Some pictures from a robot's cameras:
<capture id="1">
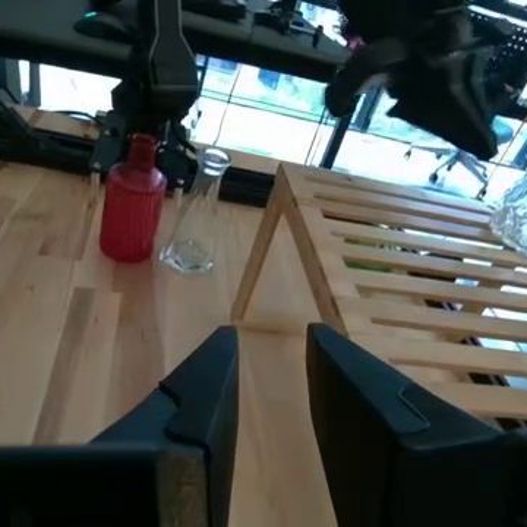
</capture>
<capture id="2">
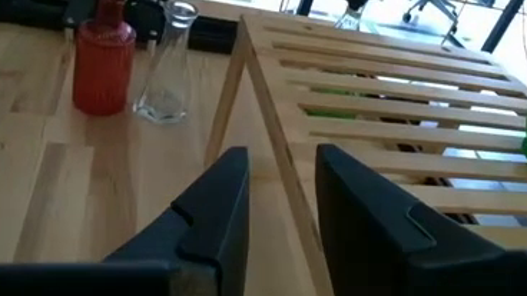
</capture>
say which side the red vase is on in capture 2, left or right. Left
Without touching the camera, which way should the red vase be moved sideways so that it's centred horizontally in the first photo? Right
